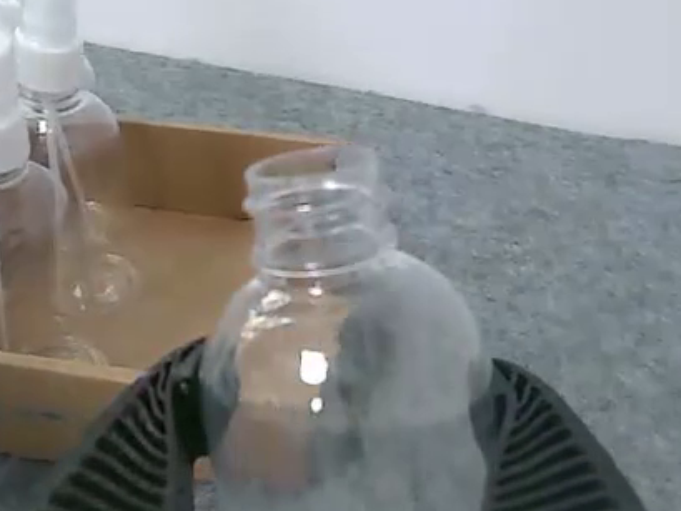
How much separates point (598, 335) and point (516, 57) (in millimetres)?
231

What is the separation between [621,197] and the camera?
1.593 ft

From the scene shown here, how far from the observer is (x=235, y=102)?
1.813 feet

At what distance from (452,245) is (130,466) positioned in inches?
13.79

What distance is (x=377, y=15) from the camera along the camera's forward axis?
1.762 feet

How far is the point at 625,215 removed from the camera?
18.47 inches

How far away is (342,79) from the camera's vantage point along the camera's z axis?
568mm

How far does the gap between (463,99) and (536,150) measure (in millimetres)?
75

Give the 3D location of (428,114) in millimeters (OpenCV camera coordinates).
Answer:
(65, -104, 546)

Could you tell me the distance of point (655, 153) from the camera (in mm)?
523

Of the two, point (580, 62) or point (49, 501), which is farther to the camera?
point (580, 62)

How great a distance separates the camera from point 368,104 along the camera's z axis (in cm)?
55.4

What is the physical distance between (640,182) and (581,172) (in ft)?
0.129

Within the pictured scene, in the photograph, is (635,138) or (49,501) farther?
(635,138)

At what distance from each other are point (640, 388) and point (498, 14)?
10.97 inches

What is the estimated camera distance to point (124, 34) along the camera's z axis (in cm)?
59.1

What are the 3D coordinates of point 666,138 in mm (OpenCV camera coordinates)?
(241, -86, 545)

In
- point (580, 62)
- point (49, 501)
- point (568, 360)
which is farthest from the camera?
point (580, 62)

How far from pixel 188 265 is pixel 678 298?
27.1 cm

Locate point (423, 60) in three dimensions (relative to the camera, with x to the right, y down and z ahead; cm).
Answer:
(6.2, -14.5, 55.0)

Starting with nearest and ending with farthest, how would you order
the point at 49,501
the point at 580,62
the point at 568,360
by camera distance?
the point at 49,501, the point at 568,360, the point at 580,62

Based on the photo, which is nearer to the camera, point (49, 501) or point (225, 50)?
point (49, 501)

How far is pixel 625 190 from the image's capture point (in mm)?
491
